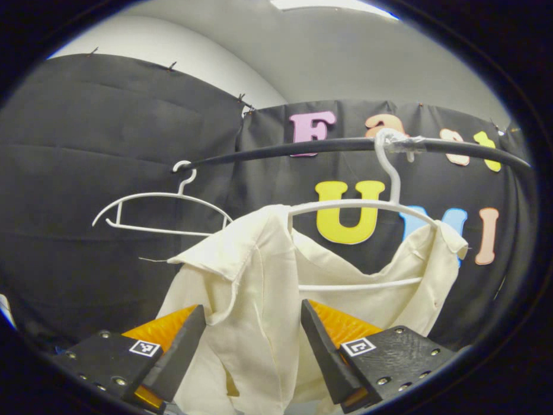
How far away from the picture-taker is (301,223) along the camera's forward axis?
909mm

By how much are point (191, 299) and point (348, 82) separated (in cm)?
246.4

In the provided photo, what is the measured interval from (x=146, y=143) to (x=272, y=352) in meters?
0.955

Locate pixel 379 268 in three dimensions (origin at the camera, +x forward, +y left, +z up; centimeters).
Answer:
(72.8, -47.9, -30.7)

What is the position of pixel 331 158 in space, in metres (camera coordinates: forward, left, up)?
(0.922, -0.287, 0.284)

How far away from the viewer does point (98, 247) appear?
494 mm

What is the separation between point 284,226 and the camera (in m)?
0.131

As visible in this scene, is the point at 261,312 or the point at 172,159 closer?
the point at 261,312

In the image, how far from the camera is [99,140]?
483 millimetres

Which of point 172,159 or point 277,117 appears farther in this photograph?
point 277,117

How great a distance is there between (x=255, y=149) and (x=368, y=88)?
2.303 meters

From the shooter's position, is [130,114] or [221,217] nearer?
[130,114]

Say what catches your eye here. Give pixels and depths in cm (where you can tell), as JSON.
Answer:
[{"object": "black rail", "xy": [347, 146], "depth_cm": 21.7}, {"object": "bare white hanger", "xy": [161, 208]}, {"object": "cream shirt", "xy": [252, 303], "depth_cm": 12.0}]

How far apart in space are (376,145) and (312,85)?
2315mm

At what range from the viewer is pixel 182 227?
0.848 meters

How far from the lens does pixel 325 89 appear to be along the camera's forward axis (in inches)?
72.49

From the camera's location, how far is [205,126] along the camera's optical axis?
96.6cm

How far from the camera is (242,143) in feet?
3.824
